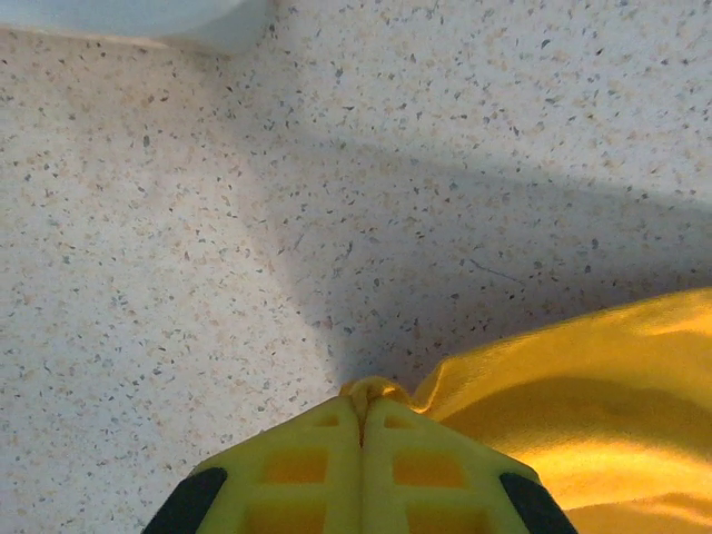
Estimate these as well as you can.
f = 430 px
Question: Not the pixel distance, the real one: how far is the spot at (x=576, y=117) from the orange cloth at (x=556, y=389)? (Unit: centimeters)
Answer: 12

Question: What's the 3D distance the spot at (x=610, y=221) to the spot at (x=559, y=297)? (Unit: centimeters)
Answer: 4

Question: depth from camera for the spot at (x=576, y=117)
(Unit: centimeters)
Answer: 19

